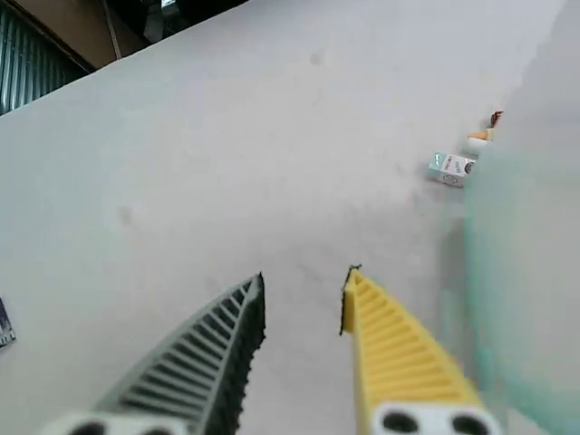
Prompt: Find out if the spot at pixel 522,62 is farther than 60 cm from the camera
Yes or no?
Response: no

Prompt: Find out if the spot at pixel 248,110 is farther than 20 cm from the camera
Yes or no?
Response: yes

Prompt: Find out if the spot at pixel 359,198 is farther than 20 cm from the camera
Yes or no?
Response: yes

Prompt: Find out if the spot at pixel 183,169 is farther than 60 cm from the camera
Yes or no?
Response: no

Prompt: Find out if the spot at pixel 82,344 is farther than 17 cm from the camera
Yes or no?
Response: yes

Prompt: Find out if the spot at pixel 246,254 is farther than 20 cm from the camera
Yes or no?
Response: yes

